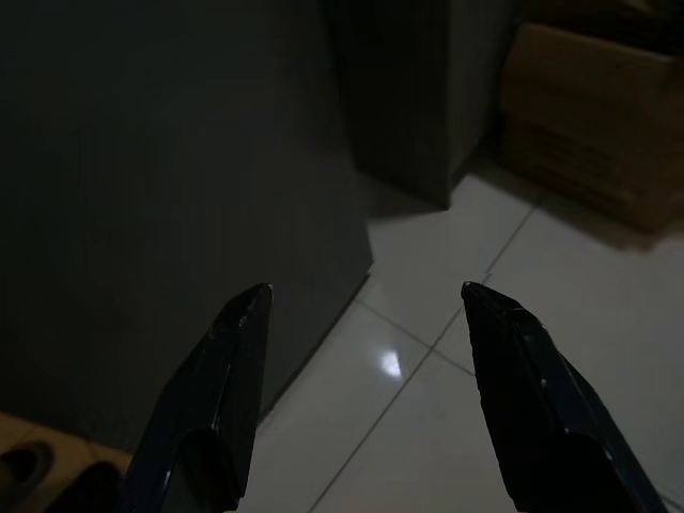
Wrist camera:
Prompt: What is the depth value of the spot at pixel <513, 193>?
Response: 0.927 m

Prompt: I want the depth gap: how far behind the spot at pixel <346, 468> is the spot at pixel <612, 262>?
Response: 0.111 m

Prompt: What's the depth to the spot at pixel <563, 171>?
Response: 0.852 m

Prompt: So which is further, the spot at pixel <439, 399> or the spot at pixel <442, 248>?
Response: The spot at pixel <442, 248>

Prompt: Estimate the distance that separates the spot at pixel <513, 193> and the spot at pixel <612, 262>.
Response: 0.233 m

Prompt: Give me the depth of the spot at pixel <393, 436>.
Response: 0.719 m

